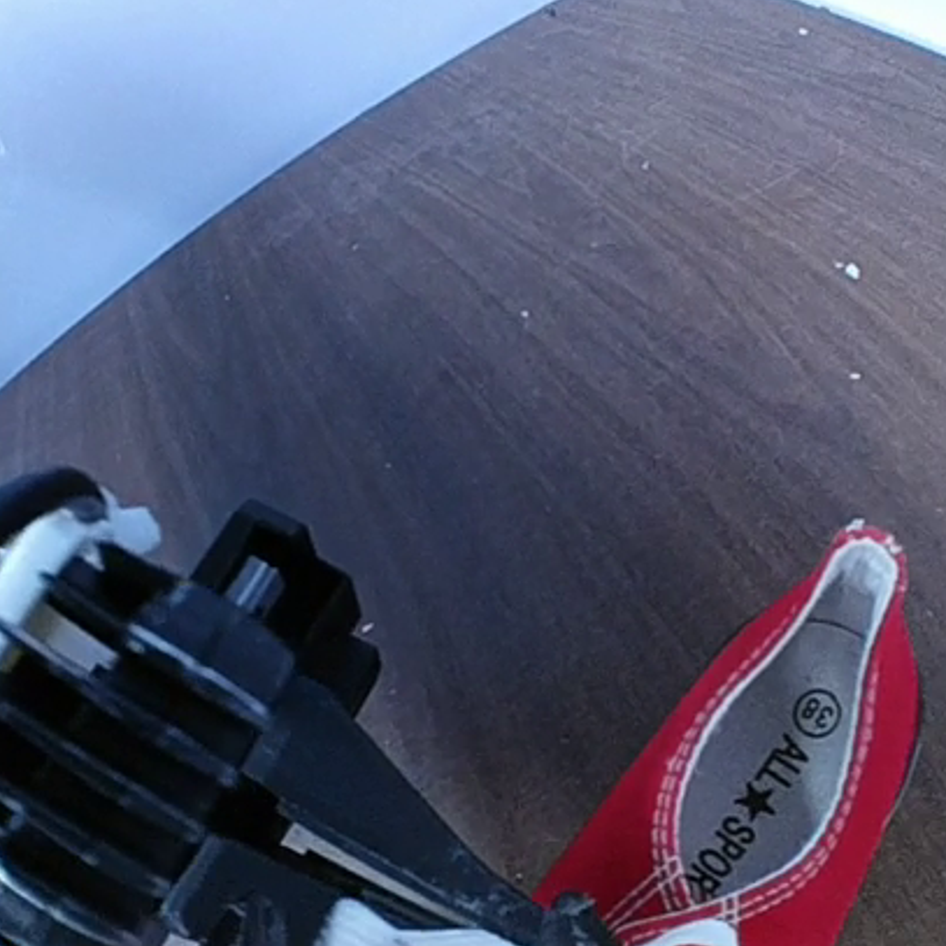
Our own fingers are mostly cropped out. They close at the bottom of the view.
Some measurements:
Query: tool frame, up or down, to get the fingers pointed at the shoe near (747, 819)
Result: Down
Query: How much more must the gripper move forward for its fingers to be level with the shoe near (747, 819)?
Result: 0.07m
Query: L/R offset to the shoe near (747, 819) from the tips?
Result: Right 0.09m
